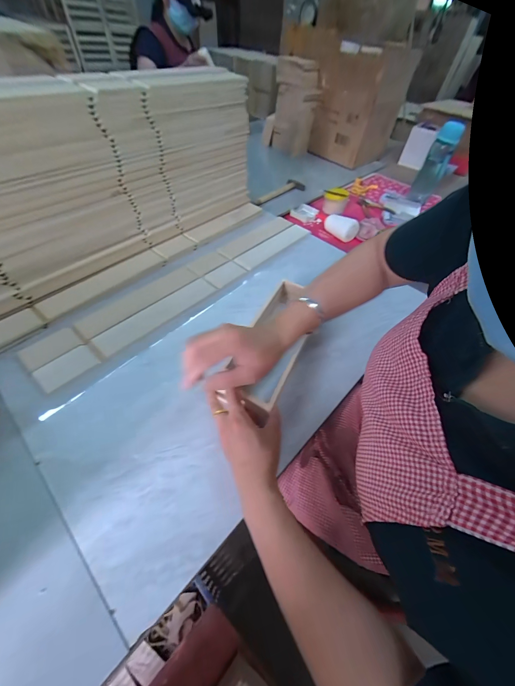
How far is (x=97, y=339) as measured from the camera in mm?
487

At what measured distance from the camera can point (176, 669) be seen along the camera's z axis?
1.349ft

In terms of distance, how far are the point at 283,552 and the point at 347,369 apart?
322mm

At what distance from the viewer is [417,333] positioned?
0.23 m

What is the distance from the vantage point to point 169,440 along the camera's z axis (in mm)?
397

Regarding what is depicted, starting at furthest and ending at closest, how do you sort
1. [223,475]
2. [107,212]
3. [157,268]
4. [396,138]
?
[396,138] → [157,268] → [107,212] → [223,475]

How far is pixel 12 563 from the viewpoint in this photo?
298 millimetres

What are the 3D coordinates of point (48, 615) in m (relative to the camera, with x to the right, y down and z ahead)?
(-0.222, 0.290, 0.276)

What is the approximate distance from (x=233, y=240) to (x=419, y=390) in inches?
24.91

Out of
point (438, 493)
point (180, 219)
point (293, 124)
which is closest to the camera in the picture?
point (438, 493)

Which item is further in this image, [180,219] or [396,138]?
[396,138]

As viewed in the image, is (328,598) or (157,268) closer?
(328,598)

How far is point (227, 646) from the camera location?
1.400 feet

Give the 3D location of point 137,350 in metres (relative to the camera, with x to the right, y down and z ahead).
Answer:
(-0.223, 0.014, 0.481)

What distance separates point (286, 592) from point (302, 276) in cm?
59.0

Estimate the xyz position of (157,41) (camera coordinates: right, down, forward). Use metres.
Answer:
(-0.463, -1.399, 1.202)

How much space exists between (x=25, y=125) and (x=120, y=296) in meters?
0.28

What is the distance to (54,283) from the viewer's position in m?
0.53

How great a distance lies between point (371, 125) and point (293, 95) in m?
0.35

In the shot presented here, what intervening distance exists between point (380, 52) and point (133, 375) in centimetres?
130.4

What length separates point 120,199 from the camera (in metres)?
0.55

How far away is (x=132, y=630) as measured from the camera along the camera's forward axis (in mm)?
274
